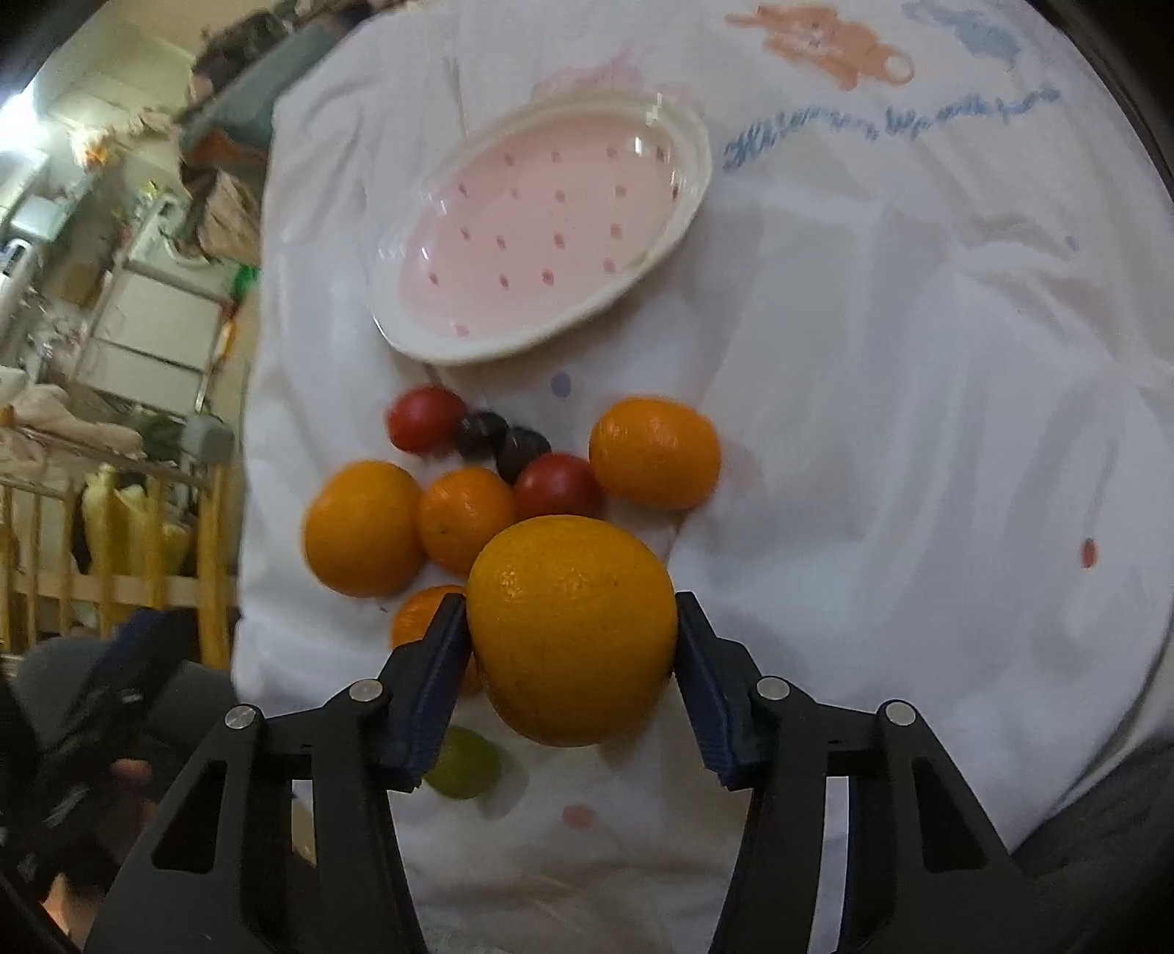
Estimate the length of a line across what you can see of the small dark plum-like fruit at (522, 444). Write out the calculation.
True size ≈ 2.2 cm
Edge pixels: (497, 468), (537, 432)
Apparent size = sqrt((537 - 497)^2 + (468 - 432)^2) = 54 px
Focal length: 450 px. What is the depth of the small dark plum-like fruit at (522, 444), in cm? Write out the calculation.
Distance from the camera = focal length * true size / apparent size = 450 * 2.2 / 54 = 18.3 cm
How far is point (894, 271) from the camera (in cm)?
12.1
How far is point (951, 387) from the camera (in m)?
0.11
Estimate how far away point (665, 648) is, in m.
0.10
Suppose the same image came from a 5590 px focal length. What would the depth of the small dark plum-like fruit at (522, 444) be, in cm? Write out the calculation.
Distance from the camera = focal length * true size / apparent size = 5590 * 2.2 / 54 = 227.7 cm
